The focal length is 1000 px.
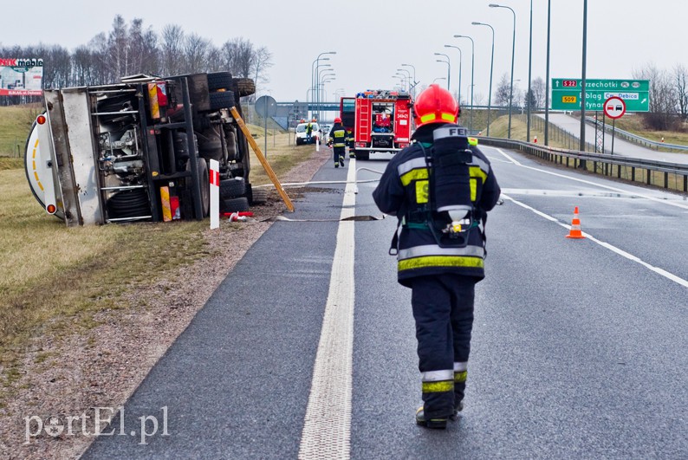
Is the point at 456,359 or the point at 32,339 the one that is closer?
the point at 456,359

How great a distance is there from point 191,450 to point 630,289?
5843mm

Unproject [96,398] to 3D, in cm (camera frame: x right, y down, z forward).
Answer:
(-135, 92, 544)

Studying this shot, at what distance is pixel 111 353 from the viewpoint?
6.55 metres

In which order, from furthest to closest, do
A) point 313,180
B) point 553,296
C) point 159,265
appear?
point 313,180
point 159,265
point 553,296

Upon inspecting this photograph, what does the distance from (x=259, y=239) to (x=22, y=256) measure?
9.76ft

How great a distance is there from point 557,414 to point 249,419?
62.3 inches

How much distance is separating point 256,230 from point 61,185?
296cm

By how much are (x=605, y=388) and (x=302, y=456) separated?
208 centimetres

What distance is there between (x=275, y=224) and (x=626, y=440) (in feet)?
34.6

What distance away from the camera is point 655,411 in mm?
5238

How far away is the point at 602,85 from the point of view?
56.8 metres

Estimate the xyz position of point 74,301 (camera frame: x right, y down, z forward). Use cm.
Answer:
(-229, 61, 848)

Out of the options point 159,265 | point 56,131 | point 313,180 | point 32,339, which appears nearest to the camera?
point 32,339

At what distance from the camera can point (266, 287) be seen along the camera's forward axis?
9.16 meters

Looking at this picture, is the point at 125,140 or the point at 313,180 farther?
the point at 313,180

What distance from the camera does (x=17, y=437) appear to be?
189 inches

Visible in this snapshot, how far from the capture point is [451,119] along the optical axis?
17.1 feet

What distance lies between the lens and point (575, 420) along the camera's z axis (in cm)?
505

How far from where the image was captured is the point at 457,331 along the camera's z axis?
5152 mm

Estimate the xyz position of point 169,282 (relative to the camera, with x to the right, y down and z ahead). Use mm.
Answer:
(-1661, 503, 9500)

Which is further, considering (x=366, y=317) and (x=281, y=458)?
(x=366, y=317)

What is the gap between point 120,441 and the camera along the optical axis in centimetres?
470
